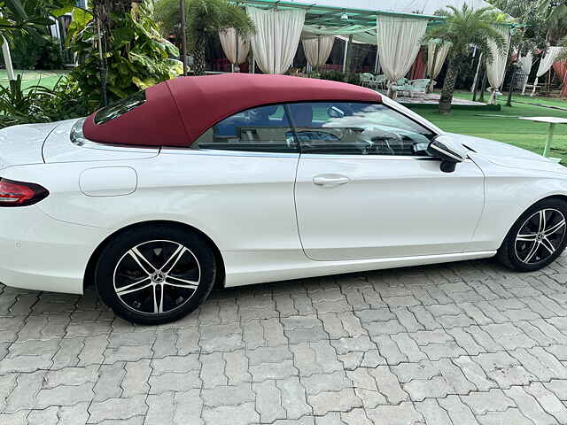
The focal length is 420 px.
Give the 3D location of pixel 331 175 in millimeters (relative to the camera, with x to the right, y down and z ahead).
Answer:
(304, -232, 2648)

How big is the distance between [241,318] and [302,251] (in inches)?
23.5

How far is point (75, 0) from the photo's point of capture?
4.77 meters

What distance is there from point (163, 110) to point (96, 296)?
4.53ft

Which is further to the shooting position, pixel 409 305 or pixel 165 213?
pixel 409 305

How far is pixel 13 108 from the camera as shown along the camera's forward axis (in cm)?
512

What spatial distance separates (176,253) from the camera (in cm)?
249

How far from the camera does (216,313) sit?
279cm

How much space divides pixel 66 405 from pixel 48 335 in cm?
66

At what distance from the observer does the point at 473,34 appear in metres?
13.9

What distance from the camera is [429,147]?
287 centimetres

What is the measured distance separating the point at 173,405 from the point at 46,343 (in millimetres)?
948

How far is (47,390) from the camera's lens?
2.10 meters

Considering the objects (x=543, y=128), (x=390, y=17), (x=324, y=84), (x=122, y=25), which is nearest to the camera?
(x=324, y=84)

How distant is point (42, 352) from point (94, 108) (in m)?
3.89

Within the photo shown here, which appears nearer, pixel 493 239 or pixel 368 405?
pixel 368 405

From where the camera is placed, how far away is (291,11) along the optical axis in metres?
13.3

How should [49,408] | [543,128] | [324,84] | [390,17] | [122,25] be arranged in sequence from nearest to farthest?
[49,408] < [324,84] < [122,25] < [543,128] < [390,17]

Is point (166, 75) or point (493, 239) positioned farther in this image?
point (166, 75)

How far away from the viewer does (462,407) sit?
6.94ft

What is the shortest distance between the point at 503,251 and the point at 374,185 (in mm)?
1424

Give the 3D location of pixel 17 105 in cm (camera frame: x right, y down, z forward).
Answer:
(-337, -135, 532)

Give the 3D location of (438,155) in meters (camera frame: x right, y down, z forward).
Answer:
(1.05, -0.38, 2.83)
